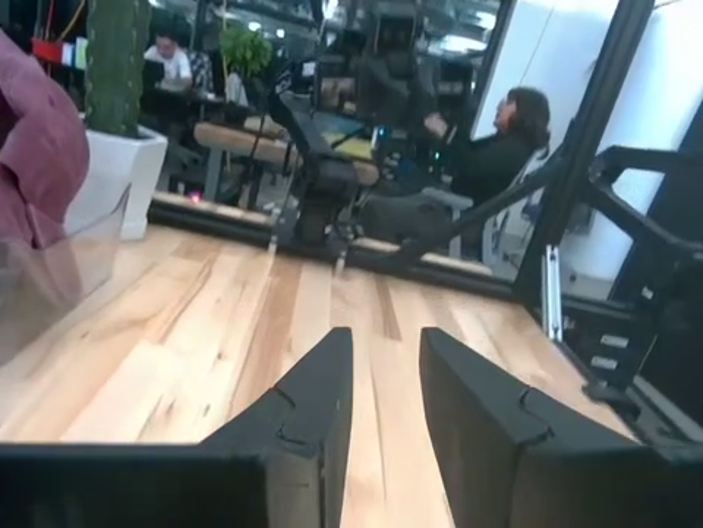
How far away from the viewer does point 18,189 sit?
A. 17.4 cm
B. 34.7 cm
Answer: B
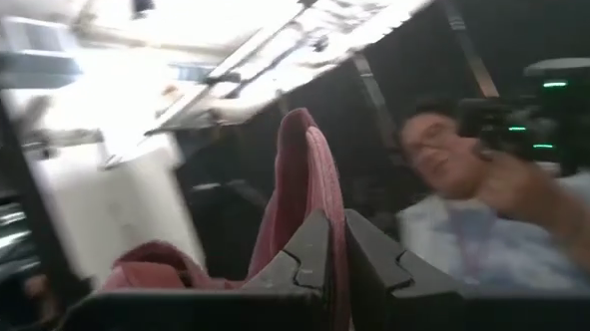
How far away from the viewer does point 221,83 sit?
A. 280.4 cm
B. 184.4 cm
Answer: A
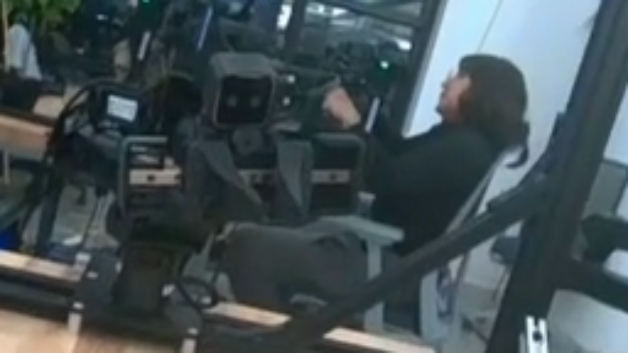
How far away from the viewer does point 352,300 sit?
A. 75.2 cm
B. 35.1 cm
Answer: A
